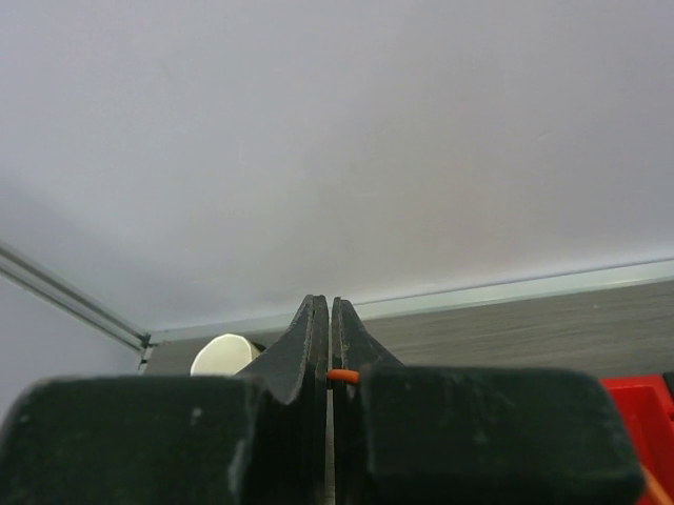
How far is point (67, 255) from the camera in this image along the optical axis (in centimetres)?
57.0

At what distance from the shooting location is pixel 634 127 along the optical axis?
1.149 feet

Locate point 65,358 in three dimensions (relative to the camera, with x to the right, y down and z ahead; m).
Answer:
(-0.418, 0.159, 0.628)

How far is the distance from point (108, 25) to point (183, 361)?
0.51 metres

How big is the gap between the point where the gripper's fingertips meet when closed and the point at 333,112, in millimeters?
254

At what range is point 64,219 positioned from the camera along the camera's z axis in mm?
506

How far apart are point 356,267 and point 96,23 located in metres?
0.37

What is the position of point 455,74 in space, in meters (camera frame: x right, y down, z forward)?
(0.092, -0.142, 0.324)

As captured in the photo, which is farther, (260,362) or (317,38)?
(317,38)

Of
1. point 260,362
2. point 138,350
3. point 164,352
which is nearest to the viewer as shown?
point 260,362

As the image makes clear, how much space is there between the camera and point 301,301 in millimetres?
628

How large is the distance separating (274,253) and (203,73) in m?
0.25

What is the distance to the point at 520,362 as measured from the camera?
1.524ft

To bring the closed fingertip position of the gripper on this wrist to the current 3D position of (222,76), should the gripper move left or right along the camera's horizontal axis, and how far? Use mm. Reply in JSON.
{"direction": "left", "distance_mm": 92}

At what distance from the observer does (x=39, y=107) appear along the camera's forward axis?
1.234ft

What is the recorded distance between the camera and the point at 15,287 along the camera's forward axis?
1.892ft

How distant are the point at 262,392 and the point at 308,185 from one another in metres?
0.41

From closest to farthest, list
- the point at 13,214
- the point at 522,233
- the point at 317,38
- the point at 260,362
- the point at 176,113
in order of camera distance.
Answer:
the point at 260,362 < the point at 317,38 < the point at 176,113 < the point at 522,233 < the point at 13,214

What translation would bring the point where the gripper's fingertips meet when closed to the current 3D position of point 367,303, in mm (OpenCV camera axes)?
(46, 53, 458)

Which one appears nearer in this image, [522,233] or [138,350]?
[522,233]

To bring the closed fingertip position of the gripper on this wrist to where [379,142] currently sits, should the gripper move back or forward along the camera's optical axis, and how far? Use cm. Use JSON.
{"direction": "forward", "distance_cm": 23.3}

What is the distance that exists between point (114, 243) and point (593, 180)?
0.56m

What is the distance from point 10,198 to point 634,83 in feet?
2.11

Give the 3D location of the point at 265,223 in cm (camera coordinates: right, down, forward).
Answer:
(-8.5, -3.7, 48.8)

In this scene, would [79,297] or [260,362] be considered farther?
[79,297]

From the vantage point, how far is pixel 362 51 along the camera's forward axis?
0.31 meters

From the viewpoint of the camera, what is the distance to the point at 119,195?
464 mm
